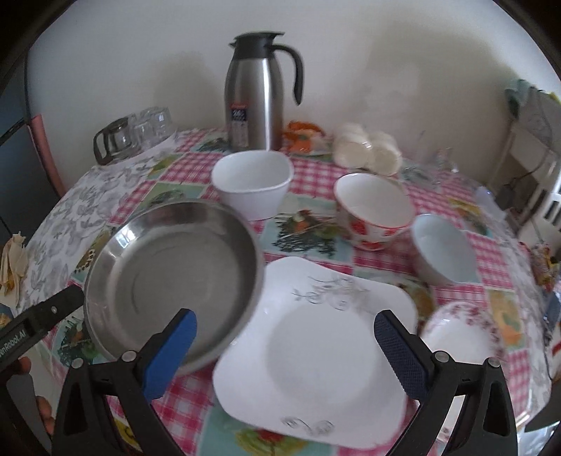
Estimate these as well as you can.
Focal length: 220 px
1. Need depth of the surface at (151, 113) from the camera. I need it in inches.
17.1 in
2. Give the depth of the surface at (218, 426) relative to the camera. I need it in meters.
0.136 m
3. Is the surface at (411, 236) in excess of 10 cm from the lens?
Yes
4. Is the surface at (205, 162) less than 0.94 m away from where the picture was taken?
Yes
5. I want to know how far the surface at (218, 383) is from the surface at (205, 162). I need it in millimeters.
401 mm
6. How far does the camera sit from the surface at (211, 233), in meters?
0.276 m
